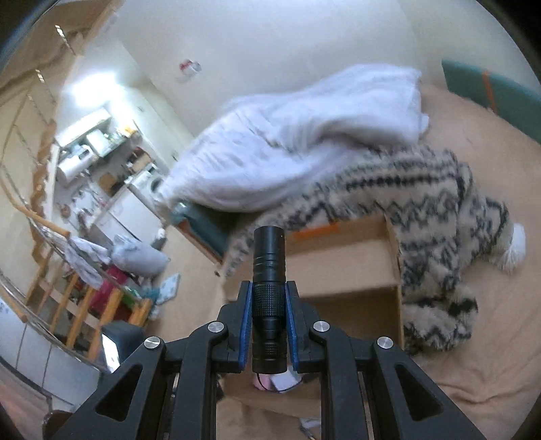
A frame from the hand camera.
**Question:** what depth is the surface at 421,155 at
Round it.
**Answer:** About 37 centimetres

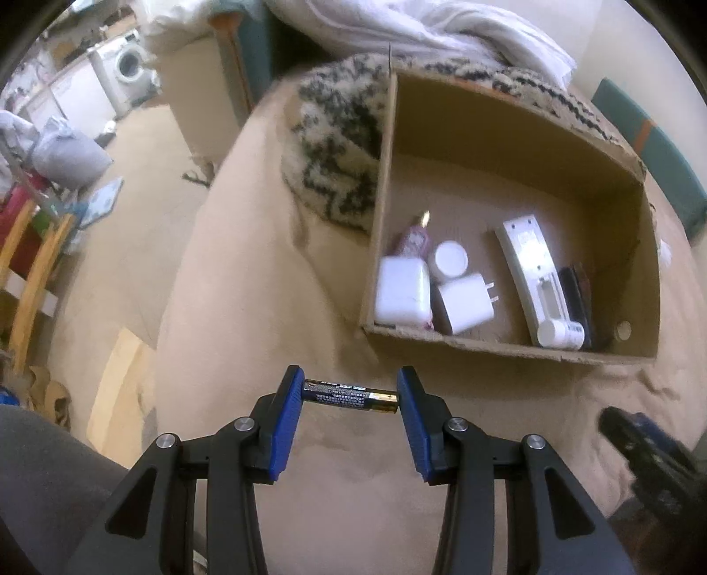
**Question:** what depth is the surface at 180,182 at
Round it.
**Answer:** About 91 centimetres

